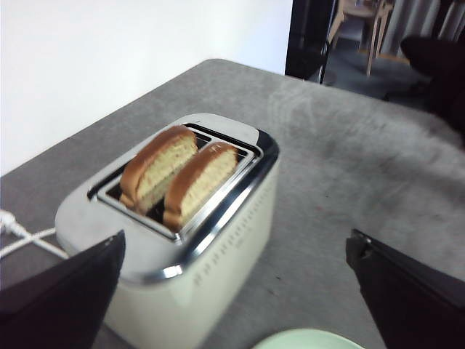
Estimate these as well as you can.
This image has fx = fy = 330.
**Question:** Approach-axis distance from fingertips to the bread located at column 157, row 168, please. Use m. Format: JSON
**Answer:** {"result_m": 0.201}

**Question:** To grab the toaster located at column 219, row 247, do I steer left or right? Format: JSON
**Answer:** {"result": "left"}

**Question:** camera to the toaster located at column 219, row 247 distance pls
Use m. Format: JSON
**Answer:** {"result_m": 0.322}

